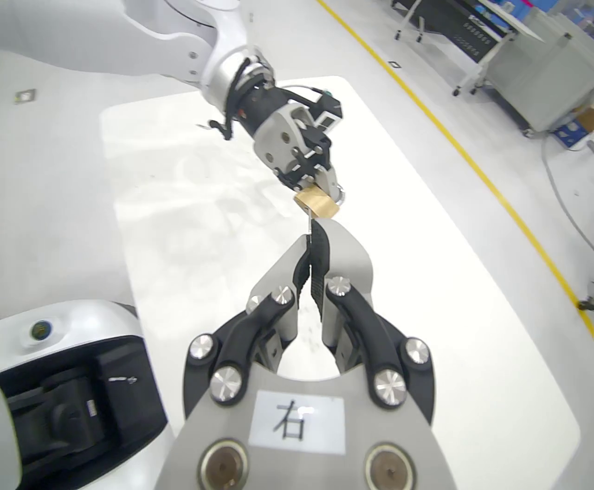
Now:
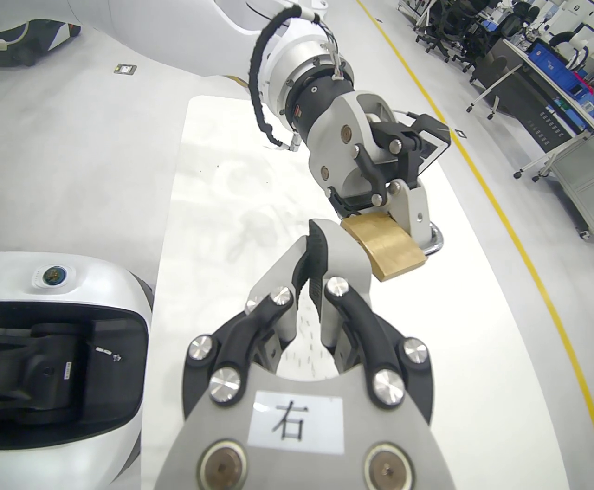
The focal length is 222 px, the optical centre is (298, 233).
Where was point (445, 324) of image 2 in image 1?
[402, 253]
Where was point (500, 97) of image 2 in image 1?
[424, 17]
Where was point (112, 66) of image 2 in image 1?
[10, 96]
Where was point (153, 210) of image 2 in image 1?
[113, 232]
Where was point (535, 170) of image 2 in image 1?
[471, 82]
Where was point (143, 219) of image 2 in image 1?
[106, 245]
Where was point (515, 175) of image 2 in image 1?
[454, 93]
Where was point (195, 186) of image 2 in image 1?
[139, 201]
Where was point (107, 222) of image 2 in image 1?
[71, 260]
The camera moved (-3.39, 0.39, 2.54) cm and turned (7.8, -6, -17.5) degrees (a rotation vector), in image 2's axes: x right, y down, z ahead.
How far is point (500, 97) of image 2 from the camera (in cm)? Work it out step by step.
Same point in image 1: (424, 17)
Lens distortion: too large to triangulate
Estimated depth ≈ 232.8 cm
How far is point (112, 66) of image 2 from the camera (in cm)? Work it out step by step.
Same point in image 1: (10, 96)
Lens distortion: too large to triangulate
Estimated depth ≈ 157.3 cm
